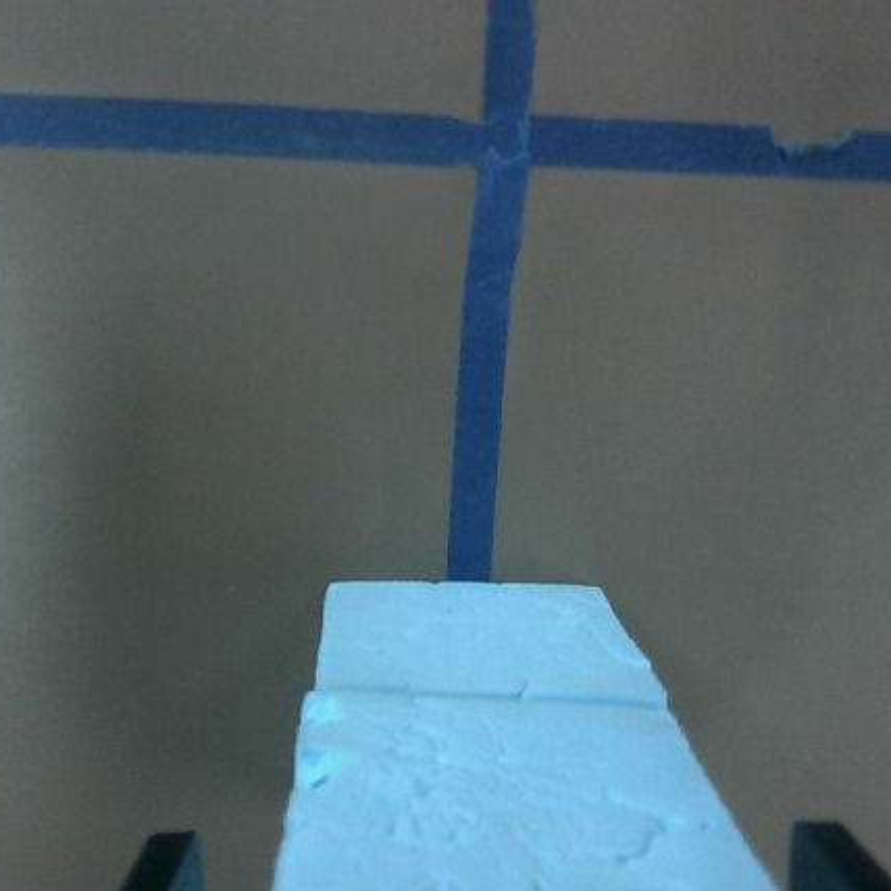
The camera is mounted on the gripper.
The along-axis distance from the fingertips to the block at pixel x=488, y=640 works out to 25 mm.
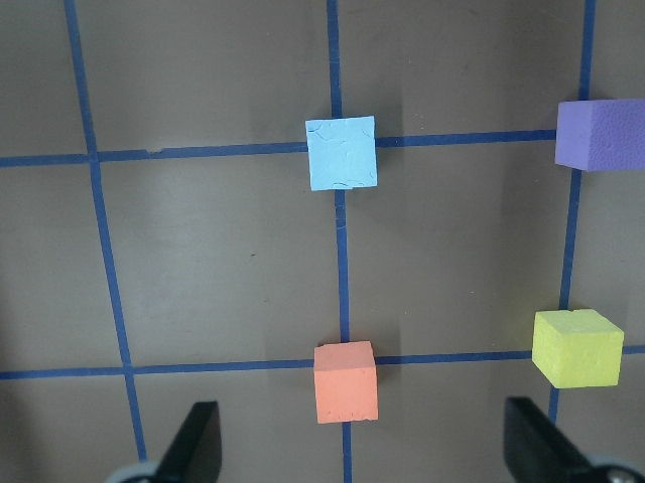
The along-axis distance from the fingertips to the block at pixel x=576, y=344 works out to 282 mm.
